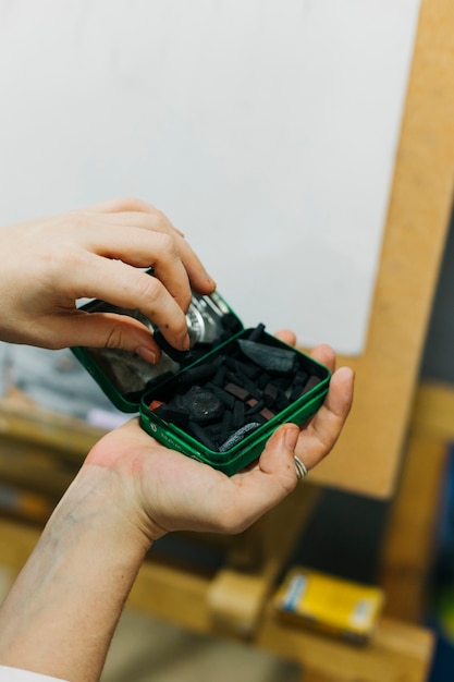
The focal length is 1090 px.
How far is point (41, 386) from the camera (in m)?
0.634
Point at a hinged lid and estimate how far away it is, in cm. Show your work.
Location: (145, 375)
Edges: (95, 377), (234, 314)
Size in the image = sqrt((234 - 95)^2 + (377 - 314)^2) = 153 px
Actual size ≈ 7.2 cm
Depth = focal length * actual size / size in the image = 1090 * 7.2 / 153 = 51.3 cm
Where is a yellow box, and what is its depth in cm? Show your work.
Location: (329, 604)
Edges: (278, 589), (377, 618)
Size in the image = sqrt((377 - 278)^2 + (618 - 589)^2) = 103 px
Actual size ≈ 6.3 cm
Depth = focal length * actual size / size in the image = 1090 * 6.3 / 103 = 66.7 cm
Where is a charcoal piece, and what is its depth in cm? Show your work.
Location: (270, 356)
Edges: (238, 344), (297, 366)
Size in the image = sqrt((297 - 238)^2 + (366 - 344)^2) = 63 px
Actual size ≈ 2.9 cm
Depth = focal length * actual size / size in the image = 1090 * 2.9 / 63 = 50.2 cm
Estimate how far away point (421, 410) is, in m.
0.731
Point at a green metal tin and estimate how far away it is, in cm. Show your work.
Location: (168, 373)
Edges: (74, 353), (320, 405)
Size in the image = sqrt((320 - 74)^2 + (405 - 353)^2) = 251 px
Actual size ≈ 11.7 cm
Depth = focal length * actual size / size in the image = 1090 * 11.7 / 251 = 50.8 cm
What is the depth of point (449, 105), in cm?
51.8
